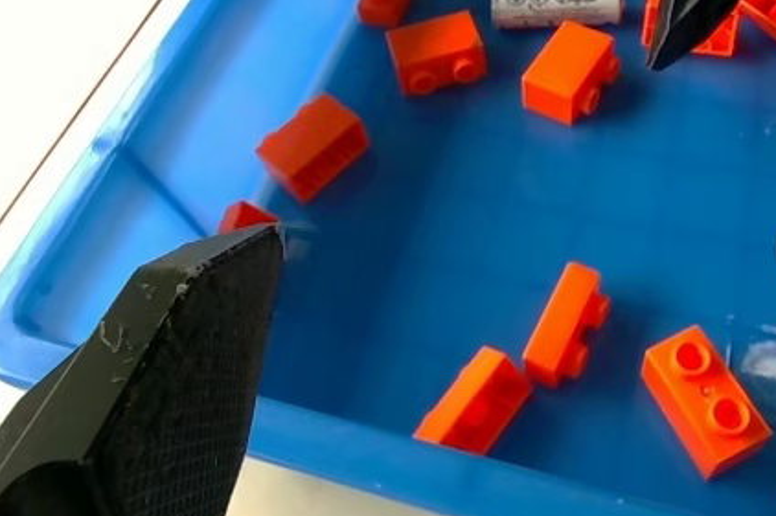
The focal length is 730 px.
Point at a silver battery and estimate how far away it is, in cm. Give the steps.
Location: (593, 6)
Endpoints: (491, 10), (621, 4)
Apparent size = sqrt((621 - 491)**2 + (10 - 4)**2) = 130 px
Physical size ~ 4.4 cm
Depth = focal length * physical size / apparent size = 730 * 4.4 / 130 = 24.7 cm
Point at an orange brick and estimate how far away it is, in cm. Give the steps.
Location: (712, 415)
Endpoints: (663, 342), (742, 461)
Apparent size = sqrt((742 - 663)**2 + (461 - 342)**2) = 143 px
Physical size ~ 3.1 cm
Depth = focal length * physical size / apparent size = 730 * 3.1 / 143 = 15.8 cm
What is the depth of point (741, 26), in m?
0.245
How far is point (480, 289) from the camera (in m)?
0.206
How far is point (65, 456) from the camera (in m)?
0.055
